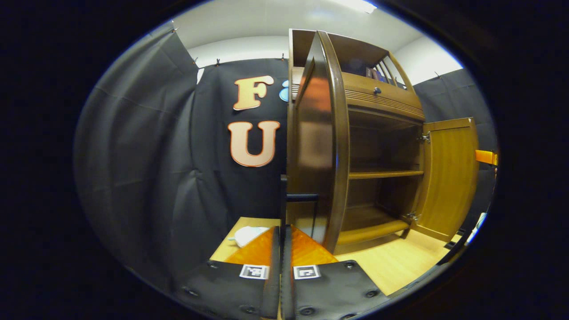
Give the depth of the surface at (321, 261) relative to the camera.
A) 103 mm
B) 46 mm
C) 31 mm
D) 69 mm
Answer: D
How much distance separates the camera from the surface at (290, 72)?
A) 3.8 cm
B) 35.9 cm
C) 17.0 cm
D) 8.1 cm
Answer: B
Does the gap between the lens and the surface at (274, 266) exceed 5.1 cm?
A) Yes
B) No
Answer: A
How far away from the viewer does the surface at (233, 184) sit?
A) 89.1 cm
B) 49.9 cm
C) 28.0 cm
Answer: A
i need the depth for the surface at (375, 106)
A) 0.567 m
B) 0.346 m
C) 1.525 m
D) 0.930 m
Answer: B
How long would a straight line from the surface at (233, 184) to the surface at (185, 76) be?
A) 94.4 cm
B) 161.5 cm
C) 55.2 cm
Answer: A
